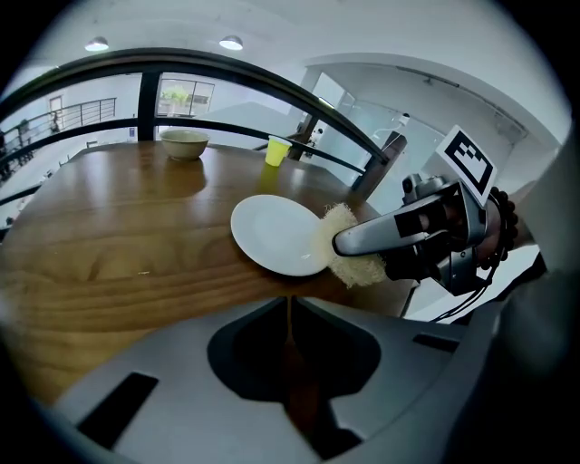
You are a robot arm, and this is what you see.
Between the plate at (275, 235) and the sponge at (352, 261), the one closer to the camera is the sponge.
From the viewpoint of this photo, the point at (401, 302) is 18.4 centimetres away.
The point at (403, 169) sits 232.6 centimetres from the camera.
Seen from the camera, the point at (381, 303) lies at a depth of 16.8 centimetres.
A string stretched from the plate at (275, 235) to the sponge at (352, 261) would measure 10.2 centimetres.
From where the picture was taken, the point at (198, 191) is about 19.0 centimetres away.
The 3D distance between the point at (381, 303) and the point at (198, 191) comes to 32.8 centimetres.
